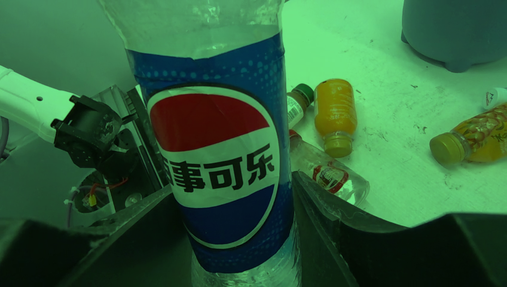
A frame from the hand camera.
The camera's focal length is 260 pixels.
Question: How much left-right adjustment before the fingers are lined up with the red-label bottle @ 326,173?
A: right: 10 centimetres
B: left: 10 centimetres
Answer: A: right: 10 centimetres

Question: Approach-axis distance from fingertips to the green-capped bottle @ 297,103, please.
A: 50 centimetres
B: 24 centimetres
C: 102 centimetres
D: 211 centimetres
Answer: B: 24 centimetres

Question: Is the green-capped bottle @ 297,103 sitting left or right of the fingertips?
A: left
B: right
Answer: B: right

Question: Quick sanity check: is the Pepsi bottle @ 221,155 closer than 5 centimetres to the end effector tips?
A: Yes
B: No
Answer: B: No

